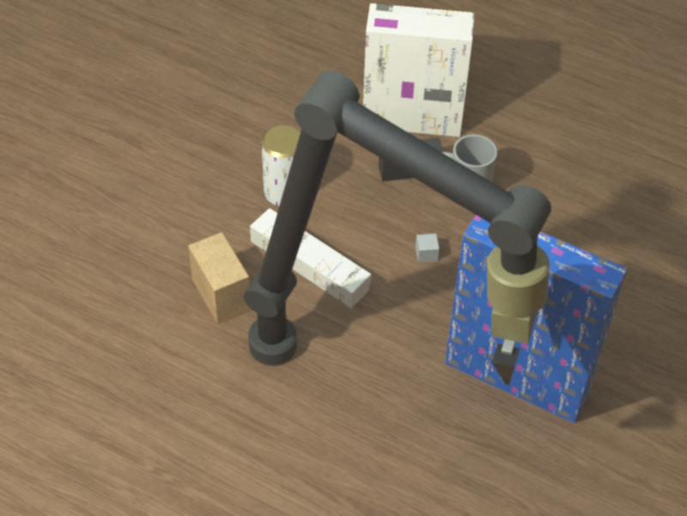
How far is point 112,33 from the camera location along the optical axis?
7.552 feet

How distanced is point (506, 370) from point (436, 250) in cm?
44.6

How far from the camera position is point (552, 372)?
1.78 metres

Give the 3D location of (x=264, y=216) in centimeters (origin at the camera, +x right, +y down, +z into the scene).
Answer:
(-12.0, -6.3, 200.9)

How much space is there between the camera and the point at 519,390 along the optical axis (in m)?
1.85

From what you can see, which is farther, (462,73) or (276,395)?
(462,73)

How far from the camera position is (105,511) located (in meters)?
1.75

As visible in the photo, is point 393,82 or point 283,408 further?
point 393,82

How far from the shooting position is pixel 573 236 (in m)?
2.05

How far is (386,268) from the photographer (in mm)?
2001

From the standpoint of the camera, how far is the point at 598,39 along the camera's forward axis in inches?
91.11

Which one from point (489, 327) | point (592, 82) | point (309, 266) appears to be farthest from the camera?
point (592, 82)

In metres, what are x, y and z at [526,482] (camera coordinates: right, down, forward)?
(0.246, 0.301, 1.786)

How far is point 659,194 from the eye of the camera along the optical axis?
210.0 centimetres

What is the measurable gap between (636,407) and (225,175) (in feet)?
2.39

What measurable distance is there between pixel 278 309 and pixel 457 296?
0.783 ft

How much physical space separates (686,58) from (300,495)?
1.06 metres
